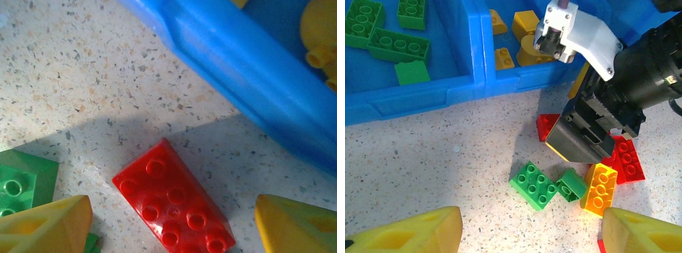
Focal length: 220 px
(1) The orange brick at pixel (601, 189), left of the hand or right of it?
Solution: Right
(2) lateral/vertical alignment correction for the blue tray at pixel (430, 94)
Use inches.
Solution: Left by 4.0 inches, up by 0.4 inches
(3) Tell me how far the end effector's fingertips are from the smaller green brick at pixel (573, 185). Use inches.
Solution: 6.5 inches
